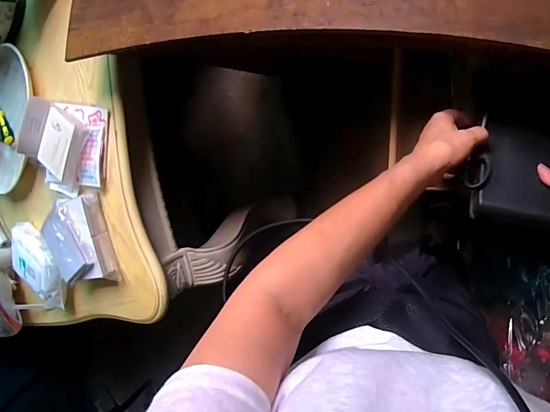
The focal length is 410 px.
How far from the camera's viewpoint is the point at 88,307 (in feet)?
2.512

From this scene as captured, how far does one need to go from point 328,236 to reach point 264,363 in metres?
0.128

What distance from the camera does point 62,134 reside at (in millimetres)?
629

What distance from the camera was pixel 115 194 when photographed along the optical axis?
65.7 centimetres

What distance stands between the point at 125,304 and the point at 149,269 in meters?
0.104

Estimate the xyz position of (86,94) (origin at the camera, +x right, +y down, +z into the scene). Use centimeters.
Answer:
(-34.5, -19.1, 63.9)

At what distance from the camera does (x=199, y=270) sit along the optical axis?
0.795m

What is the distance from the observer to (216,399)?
0.220 m

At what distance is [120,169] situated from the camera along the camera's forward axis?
647 millimetres

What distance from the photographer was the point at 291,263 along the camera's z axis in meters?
0.336

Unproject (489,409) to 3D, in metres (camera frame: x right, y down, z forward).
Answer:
(0.136, 0.140, 0.219)

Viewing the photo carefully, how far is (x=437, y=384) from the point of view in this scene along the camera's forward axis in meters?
0.249

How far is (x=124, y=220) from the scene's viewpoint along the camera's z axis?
0.662 meters

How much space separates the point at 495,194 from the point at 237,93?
1.072 meters

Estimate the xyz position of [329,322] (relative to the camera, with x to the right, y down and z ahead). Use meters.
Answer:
(0.052, 0.119, 0.400)

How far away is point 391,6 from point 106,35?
371 millimetres
